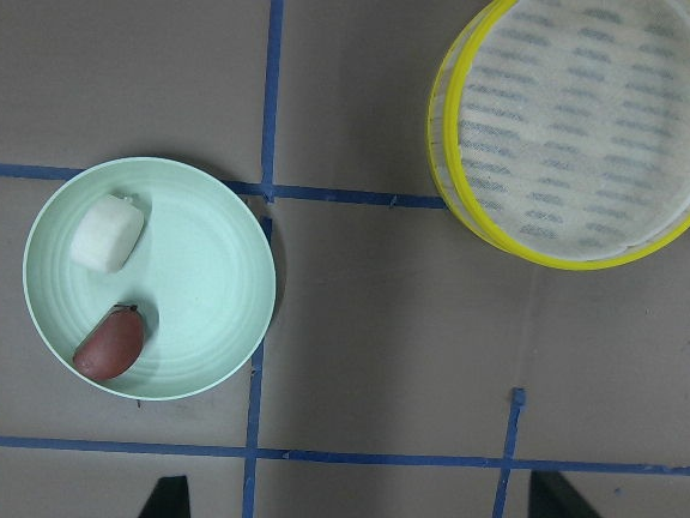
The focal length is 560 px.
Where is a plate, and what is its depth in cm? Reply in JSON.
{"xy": [207, 289], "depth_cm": 47.5}
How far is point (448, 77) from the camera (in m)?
0.383
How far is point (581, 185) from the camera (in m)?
0.432
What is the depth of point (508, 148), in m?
0.422
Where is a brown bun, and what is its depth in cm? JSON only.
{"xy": [110, 343], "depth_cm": 43.9}
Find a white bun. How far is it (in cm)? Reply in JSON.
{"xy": [108, 232], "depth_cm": 43.4}
